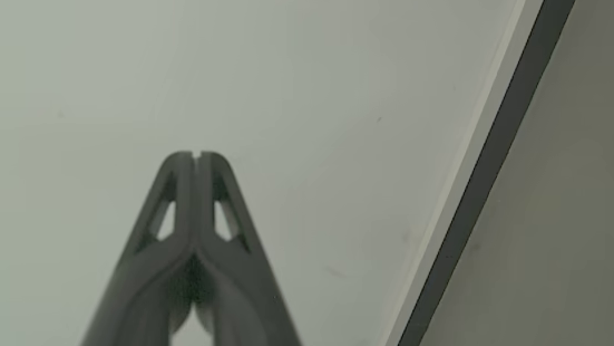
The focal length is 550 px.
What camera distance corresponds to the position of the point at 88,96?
0.626 metres

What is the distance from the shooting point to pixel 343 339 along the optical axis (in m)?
0.984

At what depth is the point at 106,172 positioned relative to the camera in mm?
694

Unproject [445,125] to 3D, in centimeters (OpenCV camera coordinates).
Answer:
(17.8, -6.5, 76.4)

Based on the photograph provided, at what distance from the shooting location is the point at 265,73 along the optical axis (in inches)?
26.04

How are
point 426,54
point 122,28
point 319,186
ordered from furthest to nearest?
point 319,186
point 426,54
point 122,28

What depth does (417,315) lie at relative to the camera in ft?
3.182

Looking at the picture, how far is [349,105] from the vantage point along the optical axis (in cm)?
71.5

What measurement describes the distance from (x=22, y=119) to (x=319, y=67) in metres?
0.373

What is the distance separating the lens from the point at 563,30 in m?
0.722

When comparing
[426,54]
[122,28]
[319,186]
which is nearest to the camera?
[122,28]

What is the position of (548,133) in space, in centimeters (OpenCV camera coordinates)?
(29.9, -5.2, 75.0)

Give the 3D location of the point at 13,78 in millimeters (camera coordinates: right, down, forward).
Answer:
(-346, -111, 590)

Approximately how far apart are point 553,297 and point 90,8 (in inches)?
25.62

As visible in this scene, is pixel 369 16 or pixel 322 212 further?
pixel 322 212

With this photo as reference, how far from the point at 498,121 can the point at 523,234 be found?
156 mm

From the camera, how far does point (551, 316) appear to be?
73.9cm

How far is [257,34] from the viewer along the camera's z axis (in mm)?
629

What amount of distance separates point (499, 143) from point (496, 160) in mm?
28

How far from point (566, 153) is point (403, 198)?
211 millimetres

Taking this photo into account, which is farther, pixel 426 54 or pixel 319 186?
pixel 319 186

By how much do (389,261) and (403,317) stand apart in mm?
126

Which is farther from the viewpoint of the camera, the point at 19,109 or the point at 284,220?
the point at 284,220
